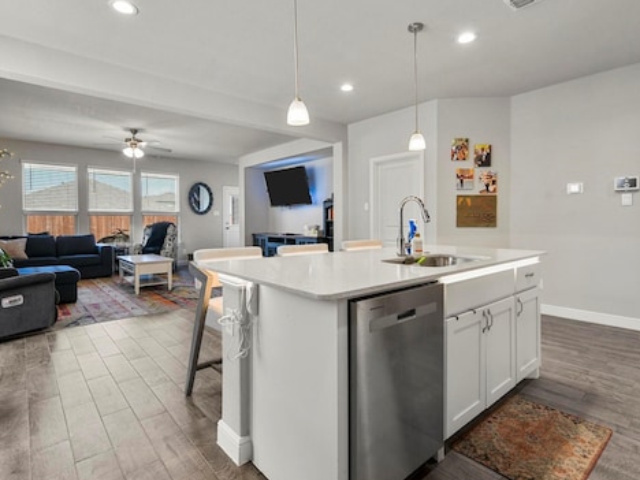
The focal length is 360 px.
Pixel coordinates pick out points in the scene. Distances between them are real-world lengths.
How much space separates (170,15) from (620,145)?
13.8 ft

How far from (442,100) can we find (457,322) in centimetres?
338

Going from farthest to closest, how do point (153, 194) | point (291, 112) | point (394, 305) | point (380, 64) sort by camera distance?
1. point (153, 194)
2. point (380, 64)
3. point (291, 112)
4. point (394, 305)

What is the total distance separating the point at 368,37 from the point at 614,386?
3.02 metres

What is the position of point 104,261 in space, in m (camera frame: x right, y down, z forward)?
(-3.95, 0.39, 6.59)

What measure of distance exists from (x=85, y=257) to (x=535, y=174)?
23.0ft

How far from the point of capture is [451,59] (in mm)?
3246

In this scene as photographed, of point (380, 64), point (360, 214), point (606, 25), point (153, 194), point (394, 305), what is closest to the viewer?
point (394, 305)

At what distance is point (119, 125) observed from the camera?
18.2ft

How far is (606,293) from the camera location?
369 centimetres

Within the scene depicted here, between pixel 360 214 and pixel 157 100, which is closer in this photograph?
pixel 157 100

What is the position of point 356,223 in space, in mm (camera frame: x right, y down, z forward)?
(547, -259, 5440)

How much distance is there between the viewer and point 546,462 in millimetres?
1677

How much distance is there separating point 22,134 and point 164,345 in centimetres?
557

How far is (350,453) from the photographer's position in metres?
1.28

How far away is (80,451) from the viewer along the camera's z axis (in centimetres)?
175

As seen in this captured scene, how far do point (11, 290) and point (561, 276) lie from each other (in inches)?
214

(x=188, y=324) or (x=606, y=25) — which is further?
(x=188, y=324)

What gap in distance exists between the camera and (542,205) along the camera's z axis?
13.3 ft

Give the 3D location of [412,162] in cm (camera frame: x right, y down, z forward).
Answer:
(121, -103, 468)

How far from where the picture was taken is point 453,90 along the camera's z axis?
4.02m

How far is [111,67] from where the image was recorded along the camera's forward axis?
3277 millimetres
